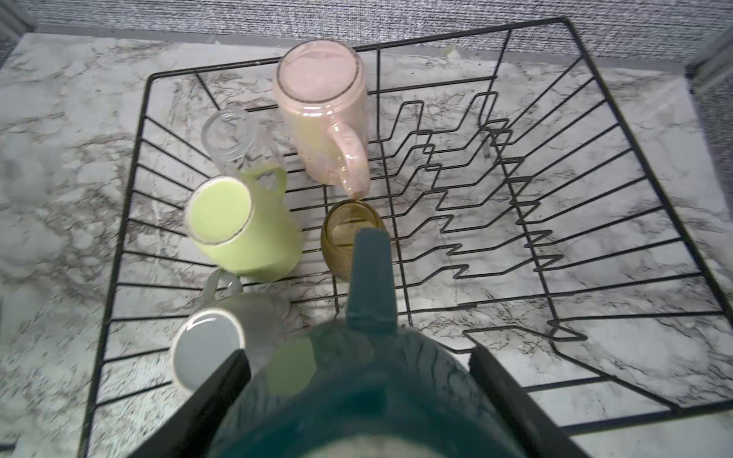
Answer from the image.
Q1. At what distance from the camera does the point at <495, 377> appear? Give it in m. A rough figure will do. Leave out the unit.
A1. 0.08

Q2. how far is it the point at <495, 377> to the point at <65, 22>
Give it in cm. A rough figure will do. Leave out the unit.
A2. 84

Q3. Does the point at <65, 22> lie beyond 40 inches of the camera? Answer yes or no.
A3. no

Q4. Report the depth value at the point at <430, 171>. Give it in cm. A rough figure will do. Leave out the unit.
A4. 35

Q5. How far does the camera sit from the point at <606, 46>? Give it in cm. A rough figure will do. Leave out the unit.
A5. 40

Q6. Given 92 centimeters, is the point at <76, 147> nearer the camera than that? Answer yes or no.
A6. yes

